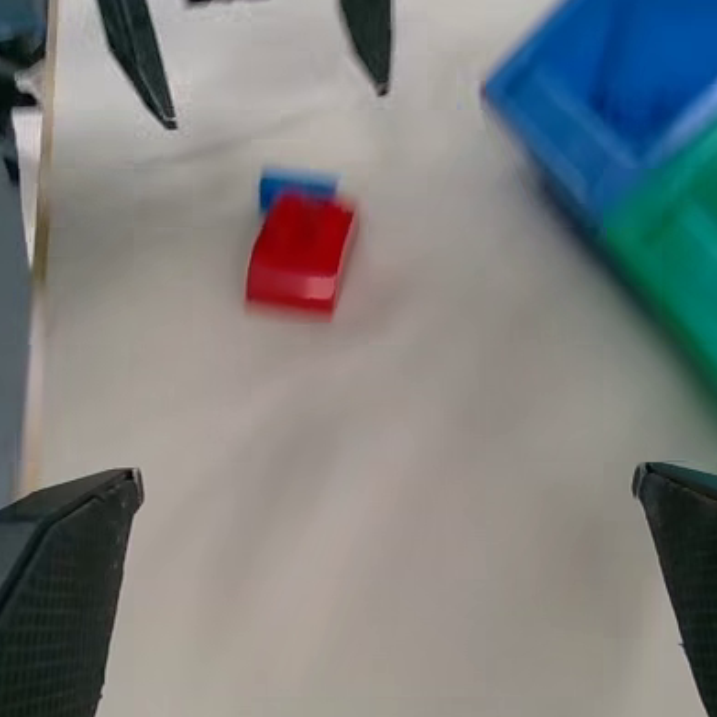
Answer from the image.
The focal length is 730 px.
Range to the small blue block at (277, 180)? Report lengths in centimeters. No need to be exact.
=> 29
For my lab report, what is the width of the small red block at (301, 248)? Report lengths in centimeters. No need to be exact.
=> 3
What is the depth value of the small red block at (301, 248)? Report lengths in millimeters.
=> 256
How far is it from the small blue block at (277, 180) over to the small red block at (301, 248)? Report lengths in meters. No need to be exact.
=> 0.05
